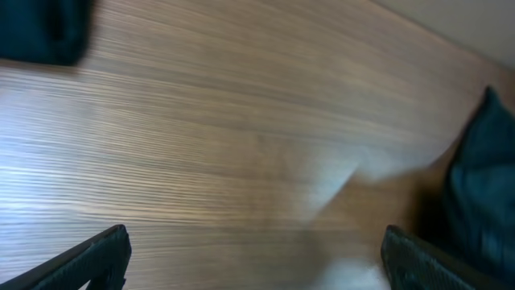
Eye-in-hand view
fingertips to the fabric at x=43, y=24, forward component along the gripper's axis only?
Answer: about 156 millimeters
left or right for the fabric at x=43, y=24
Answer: left
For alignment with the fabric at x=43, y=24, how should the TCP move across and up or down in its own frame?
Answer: 170 millimeters left; 68 millimeters up
